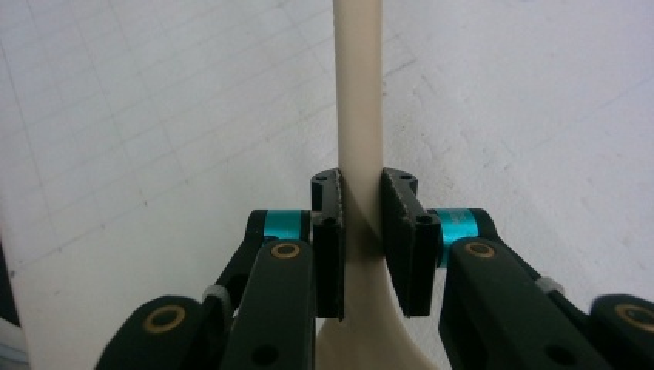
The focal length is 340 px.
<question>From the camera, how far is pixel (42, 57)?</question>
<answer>Somewhere near 208 mm.</answer>
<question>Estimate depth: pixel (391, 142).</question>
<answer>Pixel (391, 142) sits about 176 mm away.</answer>
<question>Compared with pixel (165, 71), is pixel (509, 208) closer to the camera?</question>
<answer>yes</answer>
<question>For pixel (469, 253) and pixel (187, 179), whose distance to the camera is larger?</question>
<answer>Pixel (187, 179) lies farther out.</answer>
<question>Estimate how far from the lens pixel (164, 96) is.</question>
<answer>Depth: 194 mm.</answer>
